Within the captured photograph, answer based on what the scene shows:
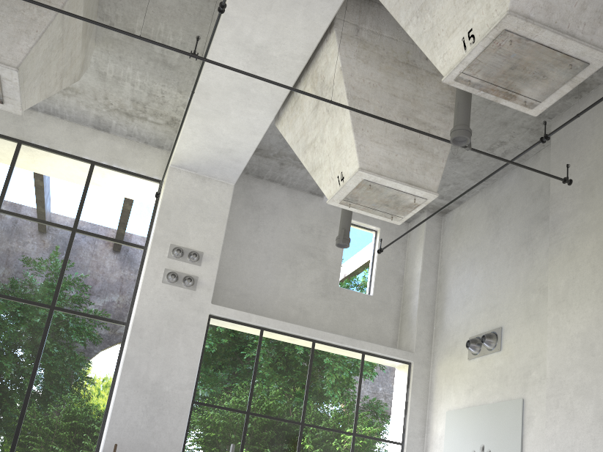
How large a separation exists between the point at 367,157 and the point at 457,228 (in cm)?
648

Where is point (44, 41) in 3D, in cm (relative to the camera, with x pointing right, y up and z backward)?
(-318, 227, -814)

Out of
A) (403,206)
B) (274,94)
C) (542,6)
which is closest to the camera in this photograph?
(542,6)

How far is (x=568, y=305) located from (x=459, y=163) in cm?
439

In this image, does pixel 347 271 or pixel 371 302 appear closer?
pixel 371 302

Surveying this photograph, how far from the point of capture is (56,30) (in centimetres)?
838

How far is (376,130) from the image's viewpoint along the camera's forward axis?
8.95 meters

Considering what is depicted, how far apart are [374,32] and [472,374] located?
6666 mm

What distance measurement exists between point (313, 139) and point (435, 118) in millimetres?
1841

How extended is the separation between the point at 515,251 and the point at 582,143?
245 centimetres

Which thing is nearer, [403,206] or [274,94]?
[403,206]

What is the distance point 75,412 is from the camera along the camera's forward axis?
23.4 m

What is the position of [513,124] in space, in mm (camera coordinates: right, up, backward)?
(3793, 1796, -11883)

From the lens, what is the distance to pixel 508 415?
429 inches

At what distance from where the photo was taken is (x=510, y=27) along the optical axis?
20.4ft

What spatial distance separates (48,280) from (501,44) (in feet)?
82.2

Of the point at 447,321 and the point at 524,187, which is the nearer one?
the point at 524,187

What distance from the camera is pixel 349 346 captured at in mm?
13380

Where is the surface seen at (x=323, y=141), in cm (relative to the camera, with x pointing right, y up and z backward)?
(32, 123, -971)

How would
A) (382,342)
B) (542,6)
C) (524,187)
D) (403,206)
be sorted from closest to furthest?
(542,6)
(403,206)
(524,187)
(382,342)

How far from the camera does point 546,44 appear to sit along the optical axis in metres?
6.34

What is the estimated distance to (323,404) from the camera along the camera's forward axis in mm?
31641

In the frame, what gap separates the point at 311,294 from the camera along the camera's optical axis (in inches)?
566
